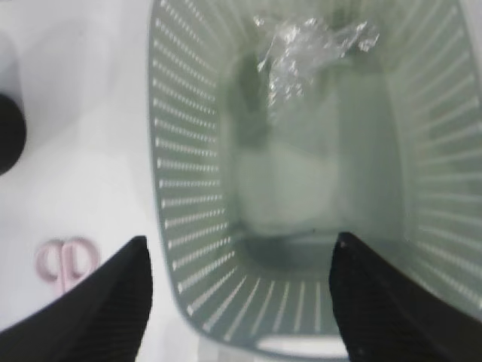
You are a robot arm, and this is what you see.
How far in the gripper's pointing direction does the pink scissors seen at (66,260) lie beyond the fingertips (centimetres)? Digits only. 14.7
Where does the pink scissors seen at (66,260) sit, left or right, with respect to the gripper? left
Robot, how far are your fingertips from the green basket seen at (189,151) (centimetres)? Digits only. 13.0
